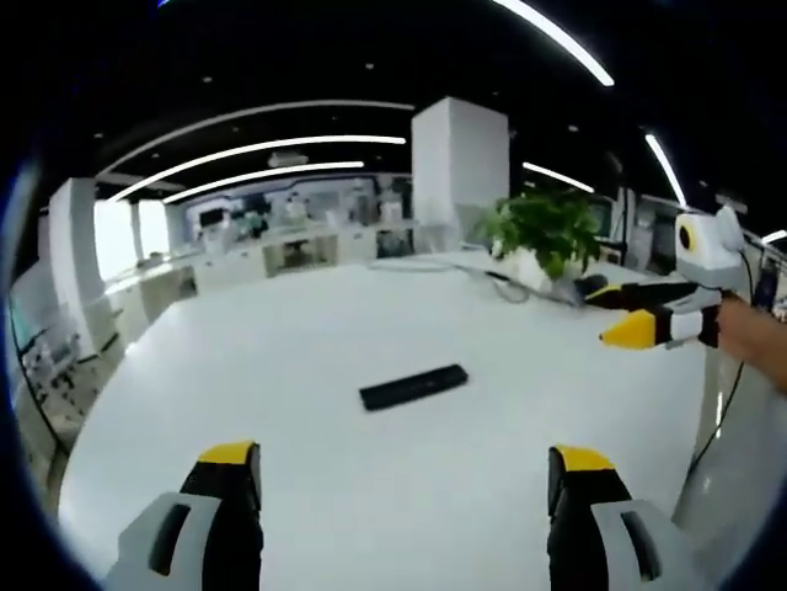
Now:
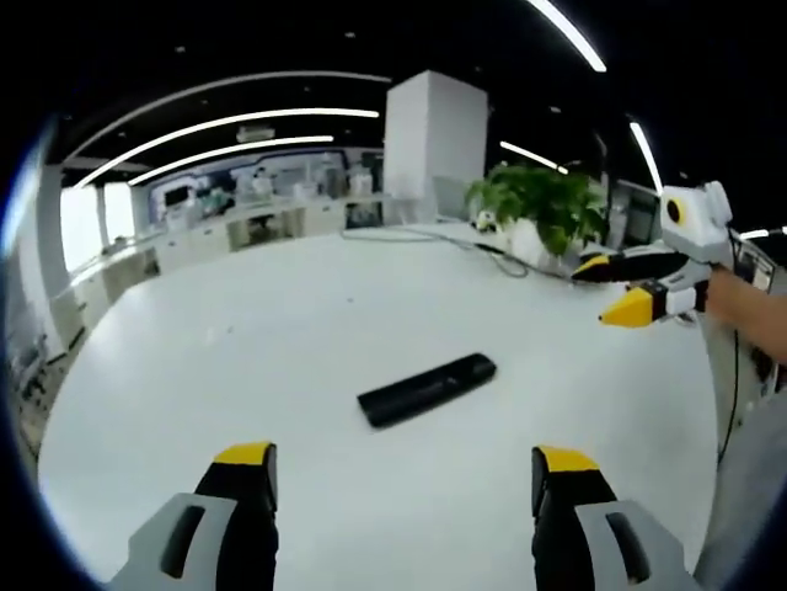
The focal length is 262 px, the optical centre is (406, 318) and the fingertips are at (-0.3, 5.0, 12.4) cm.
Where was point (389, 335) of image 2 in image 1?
[391, 348]
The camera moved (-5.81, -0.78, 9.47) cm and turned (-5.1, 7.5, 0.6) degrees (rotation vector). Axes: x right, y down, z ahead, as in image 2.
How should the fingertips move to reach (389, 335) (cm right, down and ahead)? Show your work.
In image 1: (391, 348)
Lens distortion: small
With the camera's turn undone = (391, 348) rotated by (5.1, -7.5, -0.6) degrees = (357, 325)
Parallax in x = 357 - 389 = -32 px
Pixels from centre = 357 - 406 = -49 px
Depth = (focal length * move right - pixels from centre * move ahead) / parallax = (262 * (-5.81) - (-49) * 9.47) / (-32) = (-1522.22 - (-464.03)) / (-32) = -1058.19 / (-32) = 33.1 cm
Right of the camera = (x - centre x) * depth / focal length = (389 - 406) * 33.1 / 262 = -2.1 cm
Down from the camera = (y - centre y) * depth / focal length = (335 - 318) * 33.1 / 262 = 2.1 cm
Offset = (right, down, depth) - fingertips = (-2.1, 2.1, 33.1) - (-0.3, 5.0, 12.4) = (-1.8, -2.9, 20.7) cm
Between the fingers? no
